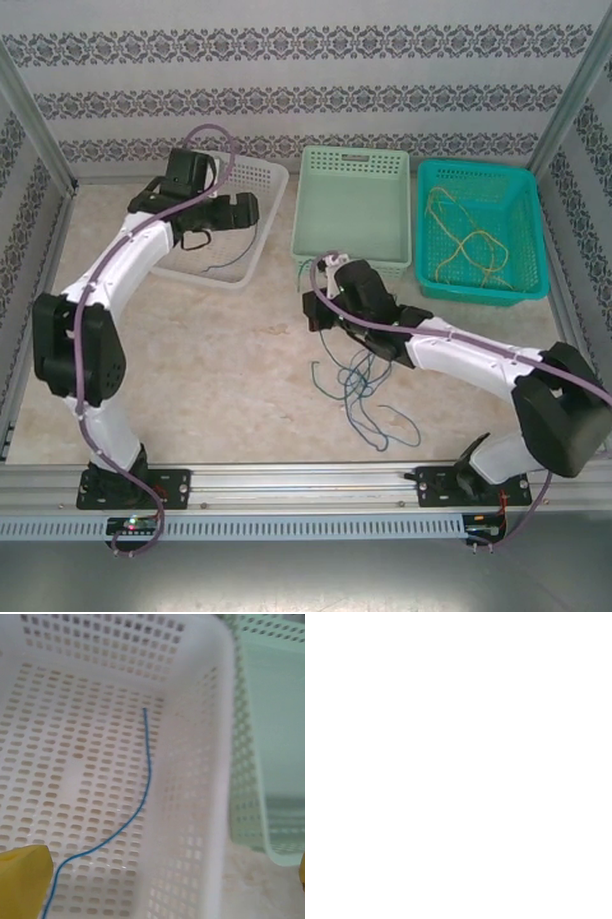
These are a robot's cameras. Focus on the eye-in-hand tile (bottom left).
How much farther forward along the gripper's pointing direction is the white basket at (x=185, y=671) than the fingertips?
A. 46 centimetres
B. 7 centimetres
C. 25 centimetres
D. 14 centimetres
=> C
To point the jaws dead-on at the white basket at (x=185, y=671), how much should they move horizontally and vertically in the gripper's own frame?
A. right 1 centimetre, then down 5 centimetres
B. right 1 centimetre, then up 5 centimetres
=> B
